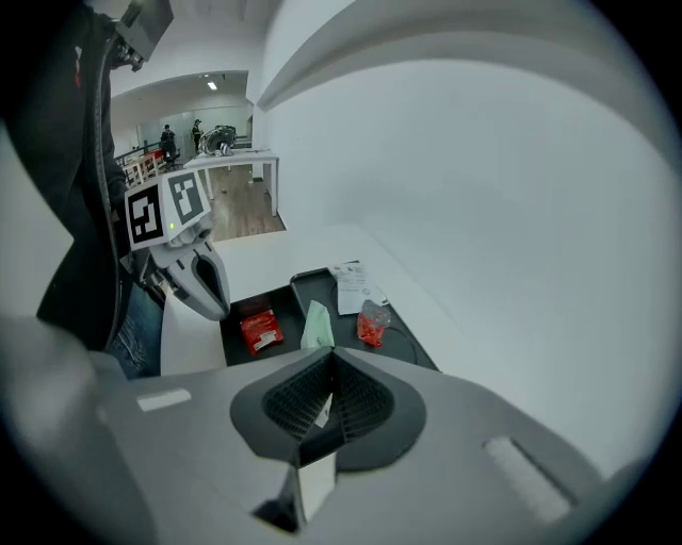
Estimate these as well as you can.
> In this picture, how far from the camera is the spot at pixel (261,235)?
0.440 metres.
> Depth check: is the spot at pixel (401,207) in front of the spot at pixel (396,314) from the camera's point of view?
No.
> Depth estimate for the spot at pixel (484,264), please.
0.265 metres.
